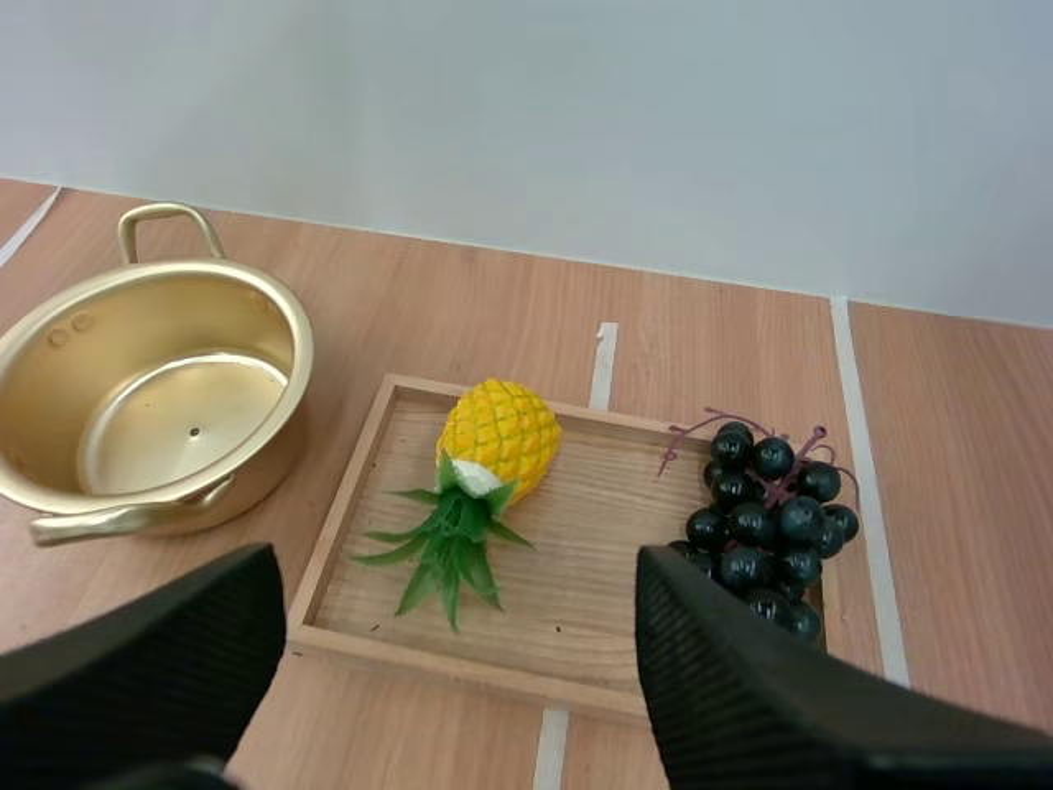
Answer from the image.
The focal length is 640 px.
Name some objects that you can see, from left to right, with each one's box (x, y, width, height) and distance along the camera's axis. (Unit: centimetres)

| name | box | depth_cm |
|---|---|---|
| gold metal pot | [0, 204, 313, 341] | 38.8 |
| wooden tray | [290, 375, 419, 348] | 31.4 |
| yellow toy pineapple | [355, 380, 206, 250] | 31.2 |
| black grape bunch | [658, 408, 201, 234] | 29.7 |

